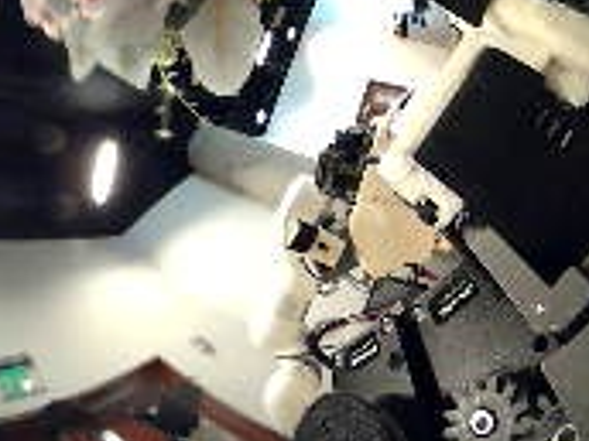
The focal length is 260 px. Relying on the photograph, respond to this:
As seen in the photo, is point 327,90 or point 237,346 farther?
point 327,90

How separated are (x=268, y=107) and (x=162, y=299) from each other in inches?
145.95

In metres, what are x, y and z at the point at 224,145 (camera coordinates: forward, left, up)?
(3.034, 0.876, 0.890)

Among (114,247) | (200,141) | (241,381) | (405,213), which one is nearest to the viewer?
(405,213)

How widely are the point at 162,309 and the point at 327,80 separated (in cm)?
416.6

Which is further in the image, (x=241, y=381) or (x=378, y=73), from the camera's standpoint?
(x=378, y=73)

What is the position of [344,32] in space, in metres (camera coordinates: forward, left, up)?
(3.828, -0.884, 3.403)

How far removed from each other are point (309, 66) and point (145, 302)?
4375mm

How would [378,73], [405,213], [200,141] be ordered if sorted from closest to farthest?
[405,213], [200,141], [378,73]

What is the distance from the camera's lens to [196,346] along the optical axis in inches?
73.07

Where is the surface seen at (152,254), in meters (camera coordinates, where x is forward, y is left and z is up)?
(2.518, 1.434, -0.403)

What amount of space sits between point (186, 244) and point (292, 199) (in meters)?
2.481

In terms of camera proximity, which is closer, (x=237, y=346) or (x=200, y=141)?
(x=237, y=346)

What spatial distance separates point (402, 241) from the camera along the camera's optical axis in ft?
0.763

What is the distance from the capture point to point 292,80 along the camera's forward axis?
429.9cm

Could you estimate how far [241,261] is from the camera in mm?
2559

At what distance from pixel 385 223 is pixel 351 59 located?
469.9cm

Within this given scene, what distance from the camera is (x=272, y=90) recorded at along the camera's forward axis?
4.419 metres

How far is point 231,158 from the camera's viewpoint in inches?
118.09

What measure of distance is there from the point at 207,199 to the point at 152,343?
6.086ft

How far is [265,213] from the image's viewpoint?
3.085 meters

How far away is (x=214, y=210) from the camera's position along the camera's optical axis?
3076 mm

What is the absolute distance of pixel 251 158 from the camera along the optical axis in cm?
293.2
